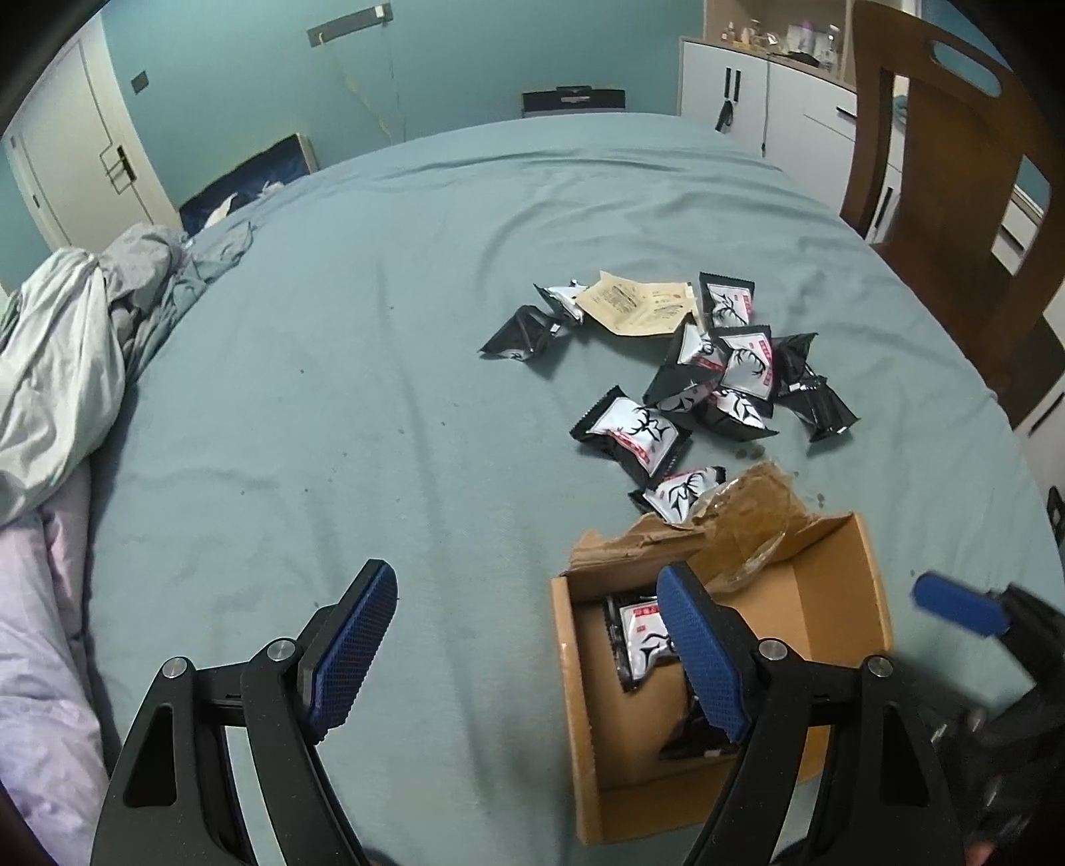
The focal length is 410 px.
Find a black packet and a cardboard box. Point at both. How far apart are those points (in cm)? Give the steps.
Black packet: pixel (630, 431), depth ≈ 26.2 cm
Cardboard box: pixel (819, 593), depth ≈ 19.5 cm
Gap in the image plane ≈ 15.0 cm
Depth gap = 26.2 − 19.5 = 6.7 cm
Straight-line distance = √(gap in the image plane² + depth gap²) = √(15.0² + 6.7²) = 16.4 cm
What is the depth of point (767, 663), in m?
0.064
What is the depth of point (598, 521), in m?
0.248
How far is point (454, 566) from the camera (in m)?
0.241
